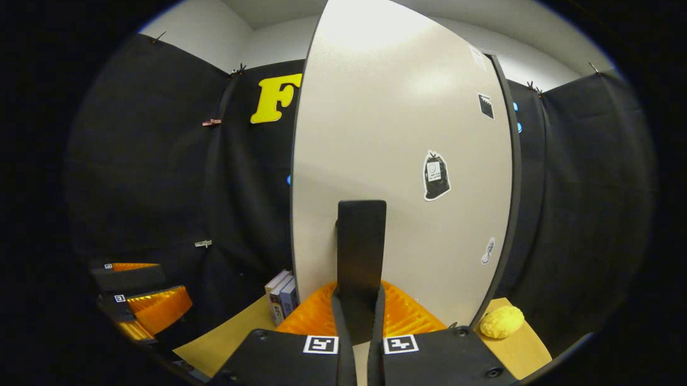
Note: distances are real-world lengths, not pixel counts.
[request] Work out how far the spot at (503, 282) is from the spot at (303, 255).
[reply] 118.1 centimeters
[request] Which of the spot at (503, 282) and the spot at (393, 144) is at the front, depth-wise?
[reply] The spot at (393, 144)
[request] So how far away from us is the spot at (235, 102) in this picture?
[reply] 83.2 centimeters
